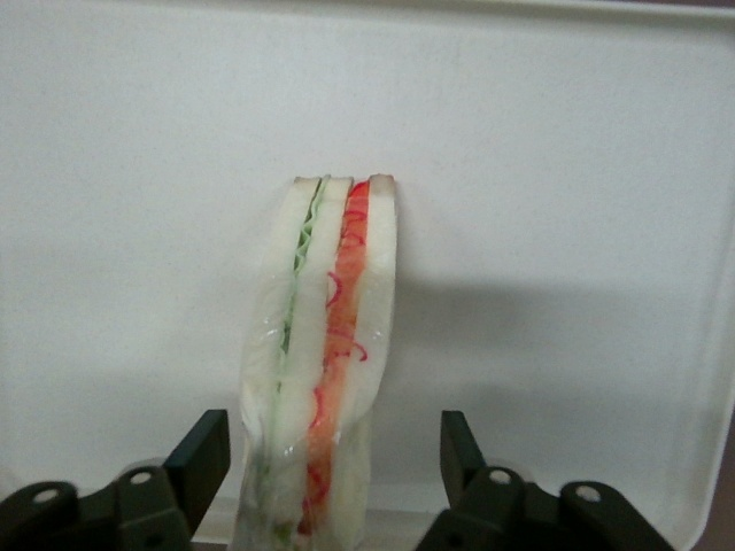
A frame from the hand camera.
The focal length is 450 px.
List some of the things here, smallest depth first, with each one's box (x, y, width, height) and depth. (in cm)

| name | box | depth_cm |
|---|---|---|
| wrapped sandwich | [231, 176, 165, 375] | 13.8 |
| white plastic tray | [0, 0, 735, 549] | 20.2 |

